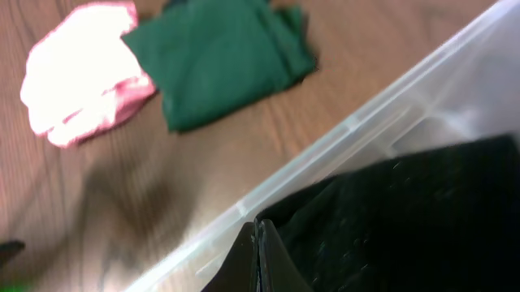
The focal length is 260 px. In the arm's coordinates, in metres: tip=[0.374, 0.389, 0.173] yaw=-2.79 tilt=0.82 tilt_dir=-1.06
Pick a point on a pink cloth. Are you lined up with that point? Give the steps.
Pink cloth: pixel (87, 86)
Going straight down, the gripper lands at: (288, 246)
Error right in the image ≈ -0.229 m
Error up in the image ≈ 0.176 m
Image right, in the arm's axes = (cos(yaw), sin(yaw)) = (cos(-2.79), sin(-2.79)) = (-0.939, -0.344)
Image up, in the arm's axes = (-sin(yaw), cos(yaw)) = (0.344, -0.939)
Move = error right × image right + error up × image up = -0.229 × (-0.939, -0.344) + 0.176 × (0.344, -0.939) = (0.276, -0.086) m
New position = tip + move = (0.374, 0.389) + (0.276, -0.086) = (0.650, 0.303) m
Length of the move = √(0.276² + (-0.086)²) = 0.289 m
Lined up (within 0.02 m)? 0.289 ≥ 0.02, so no
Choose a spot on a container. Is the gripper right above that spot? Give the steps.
Container: pixel (450, 105)
Going straight down, the gripper lands at: (288, 246)
Error right in the image ≈ 0.178 m
Error up in the image ≈ 0.142 m
Image right, in the arm's axes = (cos(yaw), sin(yaw)) = (cos(-2.79), sin(-2.79)) = (-0.939, -0.344)
Image up, in the arm's axes = (-sin(yaw), cos(yaw)) = (0.344, -0.939)
Move = error right × image right + error up × image up = 0.178 × (-0.939, -0.344) + 0.142 × (0.344, -0.939) = (-0.118, -0.195) m
New position = tip + move = (0.374, 0.389) + (-0.118, -0.195) = (0.256, 0.194) m
Length of the move = √((-0.118)² + (-0.195)²) = 0.228 m
Lined up (within 0.02 m)? 0.228 ≥ 0.02, so no
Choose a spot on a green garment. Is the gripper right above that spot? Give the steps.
Green garment: pixel (221, 52)
Going straight down, the gripper lands at: (288, 246)
Error right in the image ≈ -0.059 m
Error up in the image ≈ 0.188 m
Image right, in the arm's axes = (cos(yaw), sin(yaw)) = (cos(-2.79), sin(-2.79)) = (-0.939, -0.344)
Image up, in the arm's axes = (-sin(yaw), cos(yaw)) = (0.344, -0.939)
Move = error right × image right + error up × image up = -0.059 × (-0.939, -0.344) + 0.188 × (0.344, -0.939) = (0.120, -0.156) m
New position = tip + move = (0.374, 0.389) + (0.120, -0.156) = (0.494, 0.233) m
Length of the move = √(0.120² + (-0.156)²) = 0.197 m
Lined up (within 0.02 m)? 0.197 ≥ 0.02, so no
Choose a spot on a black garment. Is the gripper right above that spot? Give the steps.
Black garment: pixel (403, 225)
Going straight down, the gripper lands at: (288, 246)
Error right in the image ≈ 0.092 m
Error up in the image ≈ 0.014 m
Image right, in the arm's axes = (cos(yaw), sin(yaw)) = (cos(-2.79), sin(-2.79)) = (-0.939, -0.344)
Image up, in the arm's axes = (-sin(yaw), cos(yaw)) = (0.344, -0.939)
Move = error right × image right + error up × image up = 0.092 × (-0.939, -0.344) + 0.014 × (0.344, -0.939) = (-0.082, -0.045) m
New position = tip + move = (0.374, 0.389) + (-0.082, -0.045) = (0.292, 0.344) m
Length of the move = √((-0.082)² + (-0.045)²) = 0.094 m
Lined up (within 0.02 m)? 0.094 ≥ 0.02, so no
